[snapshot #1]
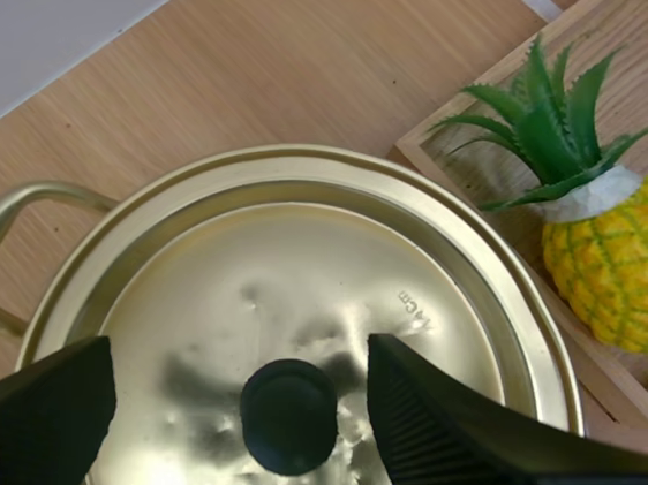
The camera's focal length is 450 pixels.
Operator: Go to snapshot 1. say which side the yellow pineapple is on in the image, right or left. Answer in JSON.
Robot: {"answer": "right"}
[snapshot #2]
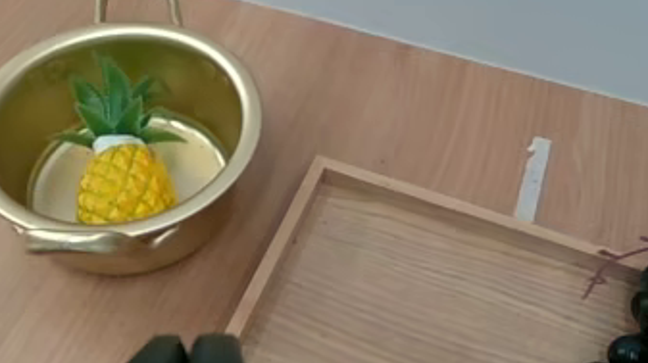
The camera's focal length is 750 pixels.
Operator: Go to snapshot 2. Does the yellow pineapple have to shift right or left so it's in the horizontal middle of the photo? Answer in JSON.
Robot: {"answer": "right"}
